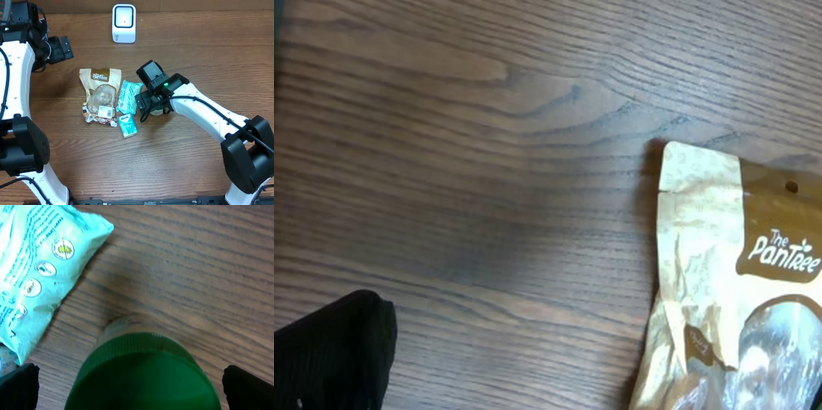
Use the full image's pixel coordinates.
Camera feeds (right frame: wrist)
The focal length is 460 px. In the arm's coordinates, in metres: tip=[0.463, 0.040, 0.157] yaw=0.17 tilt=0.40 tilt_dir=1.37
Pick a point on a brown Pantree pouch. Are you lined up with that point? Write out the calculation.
Brown Pantree pouch: pixel (757, 283)
Going straight down, the gripper lands at: (563, 192)
Offset right in the image ≈ 0.099 m
Offset up in the image ≈ -0.043 m
Image right, in the arm's axes = (cos(yaw), sin(yaw)) = (cos(0.17), sin(0.17)) = (0.986, 0.169)
Image up, in the arm's axes = (-sin(yaw), cos(yaw)) = (-0.169, 0.986)
Move = offset right × image right + offset up × image up = 0.099 × (0.986, 0.169) + (-0.043) × (-0.169, 0.986) = (0.105, -0.026) m
Goal = tip + move = (0.463, 0.040) + (0.105, -0.026) = (0.568, 0.014) m
Distance to move = √(0.105² + (-0.026)²) = 0.108 m
Lined up (within 0.02 m)? 0.108 ≥ 0.02, so no
